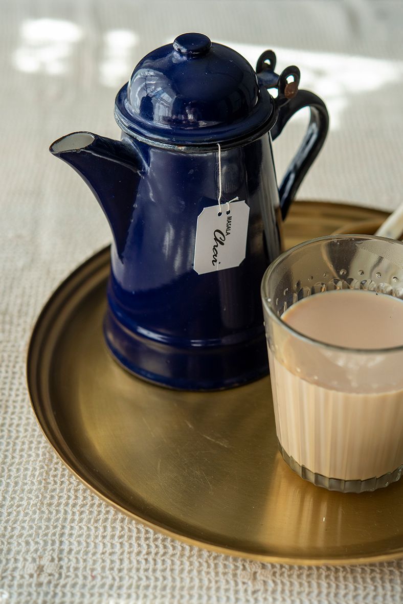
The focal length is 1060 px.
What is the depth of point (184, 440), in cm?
62.6
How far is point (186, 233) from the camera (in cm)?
60.1
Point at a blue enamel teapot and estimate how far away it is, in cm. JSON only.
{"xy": [169, 197], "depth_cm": 59.5}
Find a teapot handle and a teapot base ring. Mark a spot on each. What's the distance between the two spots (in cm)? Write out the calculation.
Teapot handle: at (286, 112), depth ≈ 63.1 cm
Teapot base ring: at (185, 360), depth ≈ 64.6 cm
Difference across the image ≈ 16.1 cm
Depth difference = 64.6 - 63.1 = 1.5 cm
Total distance = sqrt(difference across the image^2 + depth difference^2) = sqrt(16.1^2 + 1.5^2) = 16.2 cm
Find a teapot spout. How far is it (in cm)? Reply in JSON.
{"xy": [105, 175], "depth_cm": 59.9}
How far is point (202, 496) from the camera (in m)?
0.592
